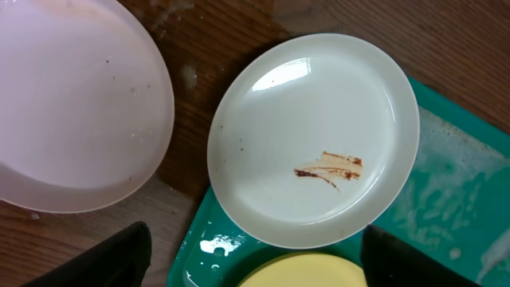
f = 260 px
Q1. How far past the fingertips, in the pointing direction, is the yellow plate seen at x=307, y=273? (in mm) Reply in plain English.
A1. Only counting the approach direction, the yellow plate seen at x=307, y=273 is forward of the fingertip plane by 112 mm.

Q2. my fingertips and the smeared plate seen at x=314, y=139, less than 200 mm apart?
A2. Yes.

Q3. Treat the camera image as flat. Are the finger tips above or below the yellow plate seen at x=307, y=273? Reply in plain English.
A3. In the camera image, the finger tips are above the yellow plate seen at x=307, y=273.

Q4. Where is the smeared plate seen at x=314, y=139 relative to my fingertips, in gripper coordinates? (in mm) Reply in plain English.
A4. The TCP reaches the smeared plate seen at x=314, y=139 after a tool-frame translation of 53 mm to the right, 26 mm down and 140 mm forward.

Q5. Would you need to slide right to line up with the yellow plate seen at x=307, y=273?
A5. Yes.

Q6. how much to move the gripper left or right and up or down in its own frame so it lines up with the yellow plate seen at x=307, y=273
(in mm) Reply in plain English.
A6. The in-plane displacement from the gripper axis to the yellow plate seen at x=307, y=273 amounts to 54 mm to the right and 169 mm down.

